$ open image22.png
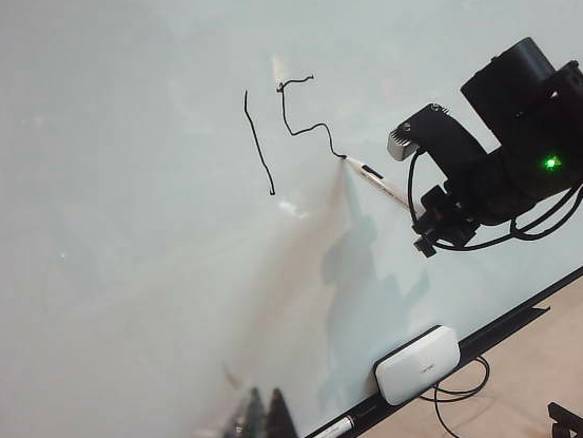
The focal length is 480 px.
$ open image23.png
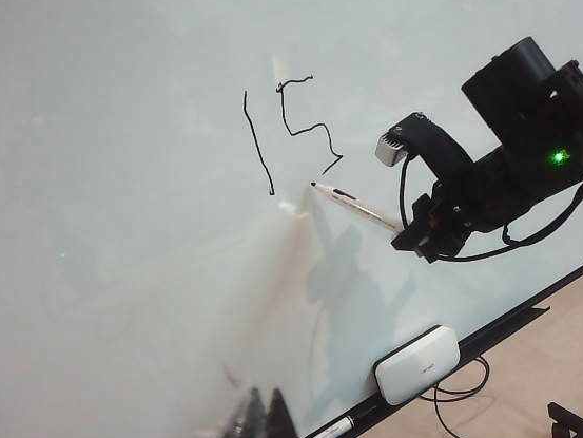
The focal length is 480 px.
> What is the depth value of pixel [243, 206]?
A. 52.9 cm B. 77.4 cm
A. 52.9 cm
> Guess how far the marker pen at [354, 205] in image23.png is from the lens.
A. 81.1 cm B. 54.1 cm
B. 54.1 cm
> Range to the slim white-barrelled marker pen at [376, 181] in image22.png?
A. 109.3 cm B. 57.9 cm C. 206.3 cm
B. 57.9 cm
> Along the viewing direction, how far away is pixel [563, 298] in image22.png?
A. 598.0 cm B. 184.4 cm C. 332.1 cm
B. 184.4 cm
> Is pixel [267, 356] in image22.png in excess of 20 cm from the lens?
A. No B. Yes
B. Yes
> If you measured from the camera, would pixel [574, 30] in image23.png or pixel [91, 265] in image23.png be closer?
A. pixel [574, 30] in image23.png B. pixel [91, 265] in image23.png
B. pixel [91, 265] in image23.png
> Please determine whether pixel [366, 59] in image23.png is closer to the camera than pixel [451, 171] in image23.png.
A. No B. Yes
A. No
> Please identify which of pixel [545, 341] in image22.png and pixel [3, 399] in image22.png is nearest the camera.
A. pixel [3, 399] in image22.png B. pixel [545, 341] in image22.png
A. pixel [3, 399] in image22.png
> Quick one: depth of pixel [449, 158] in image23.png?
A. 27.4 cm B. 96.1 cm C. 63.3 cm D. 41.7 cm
D. 41.7 cm
